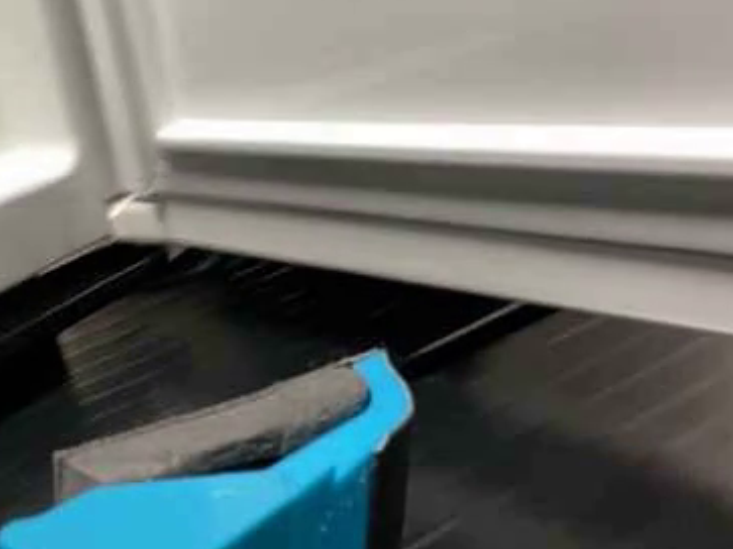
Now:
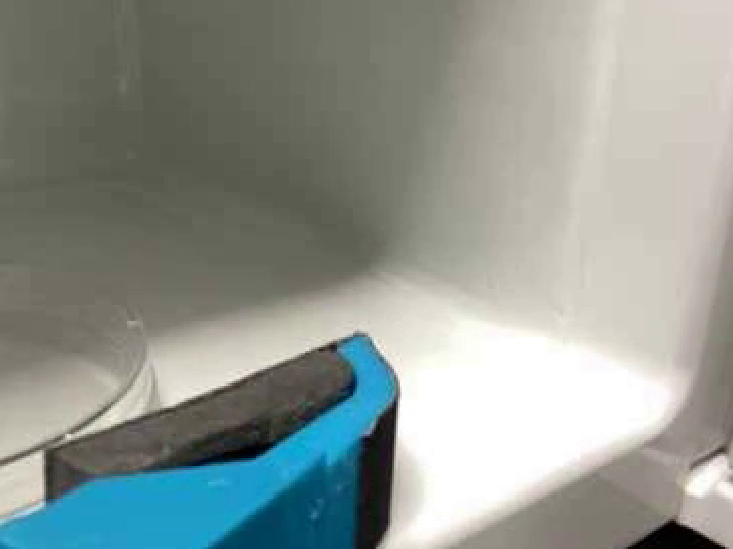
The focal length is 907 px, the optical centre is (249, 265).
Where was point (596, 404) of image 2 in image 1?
[30, 172]
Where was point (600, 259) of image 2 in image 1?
[13, 90]
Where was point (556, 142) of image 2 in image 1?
out of view
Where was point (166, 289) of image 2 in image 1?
out of view
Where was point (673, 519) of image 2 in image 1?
[108, 237]
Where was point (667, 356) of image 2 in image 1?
[58, 132]
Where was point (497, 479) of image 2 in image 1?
out of view
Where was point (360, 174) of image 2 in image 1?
out of view
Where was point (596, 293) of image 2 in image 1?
[19, 112]
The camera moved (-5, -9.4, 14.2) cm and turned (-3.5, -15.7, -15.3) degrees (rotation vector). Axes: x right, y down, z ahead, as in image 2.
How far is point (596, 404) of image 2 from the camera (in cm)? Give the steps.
Match in image 1: (30, 172)
Lens distortion: small
With the camera's turn undone = (30, 172) rotated by (3.5, 15.7, 15.3) degrees = (318, 98)
Parallax in y = 98 − 404 = -306 px
Pixels from centre = 98 − 265 = -167 px
Depth = (focal length × move down − pixels from centre × move ahead) / parallax = (907 × (-9.4) − (-167) × 14.2) / (-306) = (-8525.8 − (-2371.4)) / (-306) = -6154.4 / (-306) = 20.1 cm
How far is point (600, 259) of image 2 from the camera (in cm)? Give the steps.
Match in image 1: (13, 90)
Lens distortion: small
With the camera's turn undone = (13, 90) rotated by (3.5, 15.7, 15.3) degrees = (323, 14)
Parallax in x = 323 − 600 = -277 px
Pixels from centre = 323 − 249 = 74 px
Depth = (focal length × move right − pixels from centre × move ahead) / parallax = (907 × (-5) − 74 × 14.2) / (-277) = (-4535 − 1050.8) / (-277) = -5585.8 / (-277) = 20.2 cm
